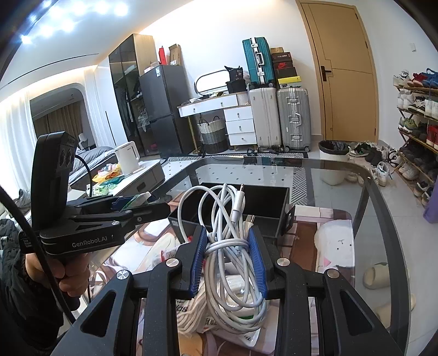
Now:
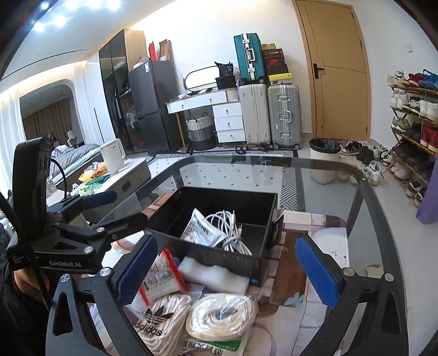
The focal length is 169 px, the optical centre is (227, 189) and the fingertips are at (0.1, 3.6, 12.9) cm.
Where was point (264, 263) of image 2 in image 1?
[278, 250]
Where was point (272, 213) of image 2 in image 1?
[284, 206]
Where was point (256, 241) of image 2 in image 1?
[269, 230]
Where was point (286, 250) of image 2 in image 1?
[298, 238]
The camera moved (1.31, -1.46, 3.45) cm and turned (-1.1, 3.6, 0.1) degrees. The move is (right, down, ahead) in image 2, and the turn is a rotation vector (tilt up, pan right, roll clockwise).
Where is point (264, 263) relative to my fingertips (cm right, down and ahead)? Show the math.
Match in image 1: (278, 250)
Lens distortion: too large to triangulate
Depth ~ 18.7 cm
Right of the camera ~ 4.6 cm
Down from the camera ~ 9.0 cm
Offset = (right, down, depth) - fingertips = (4.6, 9.0, 18.7) - (0.1, 3.6, 12.9) = (4.5, 5.4, 5.8) cm
Is that point where the fingertips would close? no
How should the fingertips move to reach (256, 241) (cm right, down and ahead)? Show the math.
Match in image 1: (269, 230)
Lens distortion: small
Without the rotation = (269, 230) rotated by (1.1, -3.6, -0.1) degrees = (258, 226)
Parallax in y = 226 - 241 = -15 px
Pixels from centre = 226 - 189 = 37 px
Depth = (focal length * move down - pixels from centre * move ahead) / parallax = (169 * (-1.46) - 37 * 3.45) / (-15) = (-246.74 - 127.65) / (-15) = -374.39 / (-15) = 25.0 cm
Right of the camera ~ 4.5 cm
Down from the camera ~ 8.0 cm
Offset = (right, down, depth) - fingertips = (4.5, 8.0, 25.0) - (0.1, 3.6, 12.9) = (4.4, 4.4, 12.1) cm
Is that point where the fingertips would close? no
